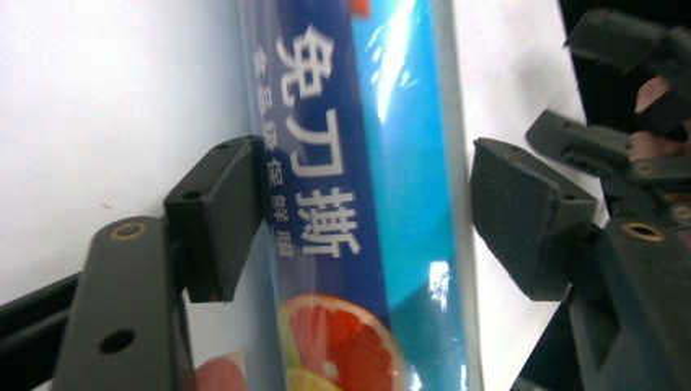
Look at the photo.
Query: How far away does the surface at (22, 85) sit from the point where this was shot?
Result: It's about 0.083 m away.
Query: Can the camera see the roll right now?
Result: Yes.
